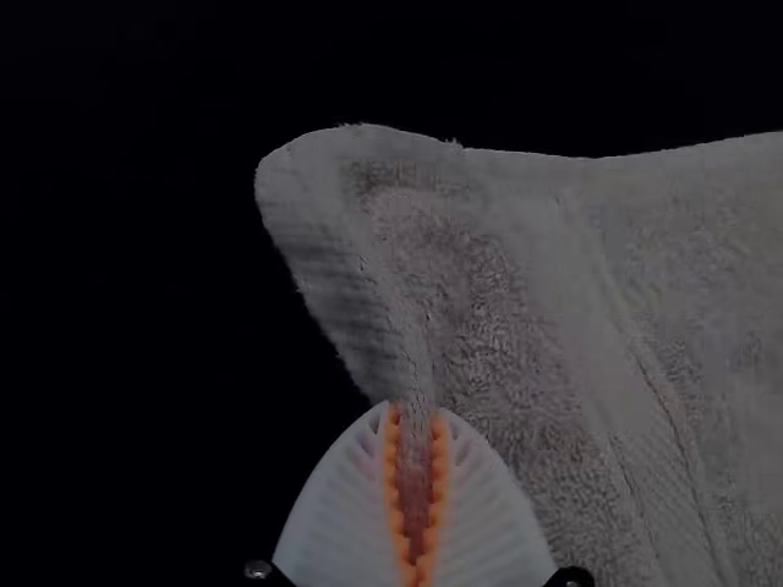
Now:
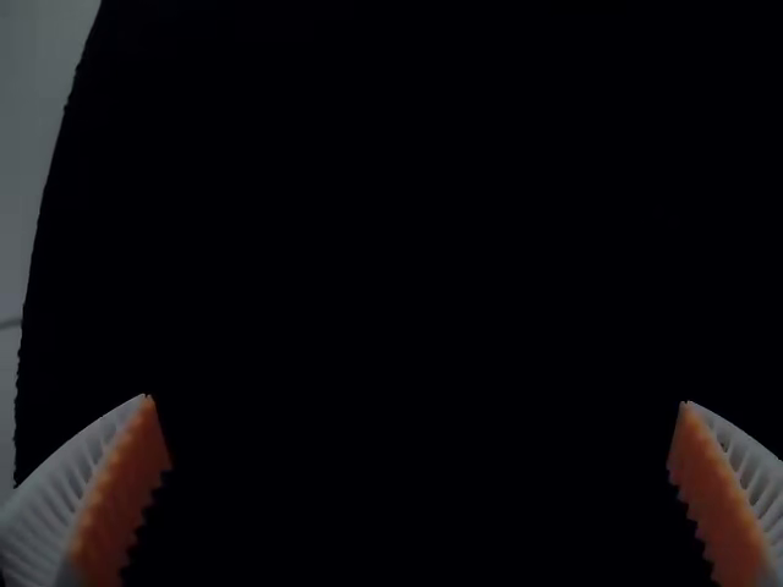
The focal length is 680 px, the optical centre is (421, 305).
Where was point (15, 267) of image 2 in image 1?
out of view
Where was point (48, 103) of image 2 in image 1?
out of view
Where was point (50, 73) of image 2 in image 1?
out of view
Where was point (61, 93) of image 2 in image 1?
out of view
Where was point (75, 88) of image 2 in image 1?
out of view
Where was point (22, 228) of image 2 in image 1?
out of view
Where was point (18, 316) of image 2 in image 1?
out of view
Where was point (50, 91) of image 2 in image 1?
out of view
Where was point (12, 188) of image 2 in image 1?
out of view
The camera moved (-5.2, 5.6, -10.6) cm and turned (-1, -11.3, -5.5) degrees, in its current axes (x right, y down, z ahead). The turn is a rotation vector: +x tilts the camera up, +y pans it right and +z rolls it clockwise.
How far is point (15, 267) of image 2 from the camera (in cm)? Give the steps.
Same point in image 1: out of view, so can't triangulate
Depth ≈ 28.4 cm
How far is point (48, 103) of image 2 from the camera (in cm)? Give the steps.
Same point in image 1: out of view, so can't triangulate
Depth ≈ 34.3 cm
